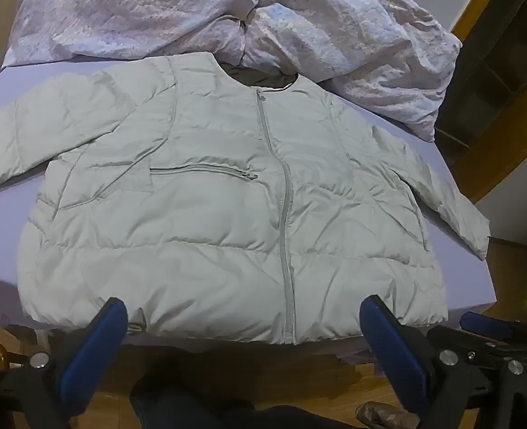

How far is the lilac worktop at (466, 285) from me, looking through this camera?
Around 42.0 cm.
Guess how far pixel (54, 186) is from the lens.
I'd say 25.4 cm.
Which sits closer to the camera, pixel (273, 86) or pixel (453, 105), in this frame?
It looks like pixel (273, 86) is nearer.
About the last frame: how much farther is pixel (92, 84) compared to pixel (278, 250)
Approximately 4.9 cm.
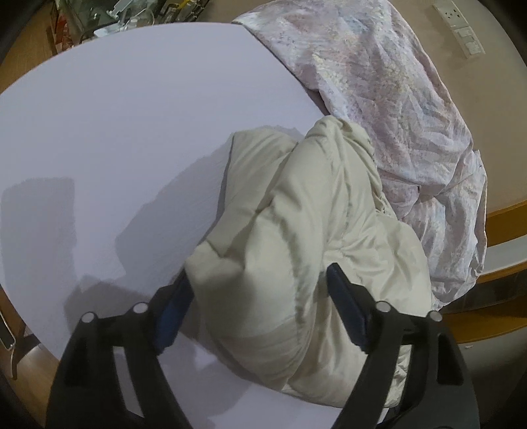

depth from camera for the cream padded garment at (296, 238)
It's 8.2 cm away.
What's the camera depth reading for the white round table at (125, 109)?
11.6 cm from the camera.
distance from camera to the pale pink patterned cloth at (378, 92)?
Around 28.2 cm.
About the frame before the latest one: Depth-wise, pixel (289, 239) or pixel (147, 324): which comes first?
pixel (147, 324)
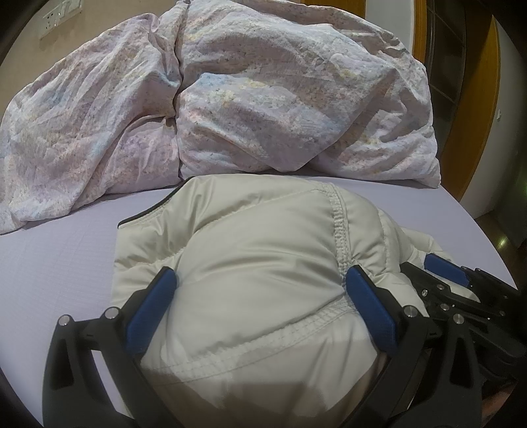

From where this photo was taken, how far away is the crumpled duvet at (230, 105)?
About 25.0 cm from the camera.
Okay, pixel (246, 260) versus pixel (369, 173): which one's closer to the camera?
Pixel (246, 260), I think.
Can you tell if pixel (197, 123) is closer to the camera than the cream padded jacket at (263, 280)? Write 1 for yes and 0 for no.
0
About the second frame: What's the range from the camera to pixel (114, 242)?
About 10.4 cm from the camera.
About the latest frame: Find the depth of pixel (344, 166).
Pixel (344, 166) sits about 32.1 cm away.
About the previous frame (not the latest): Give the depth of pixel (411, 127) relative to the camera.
Roughly 29.5 cm.
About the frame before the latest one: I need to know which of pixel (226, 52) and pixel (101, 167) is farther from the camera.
Pixel (226, 52) is farther.
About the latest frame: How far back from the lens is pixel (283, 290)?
It's about 9.3 cm away.
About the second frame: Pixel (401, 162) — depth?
Around 34.1 cm.
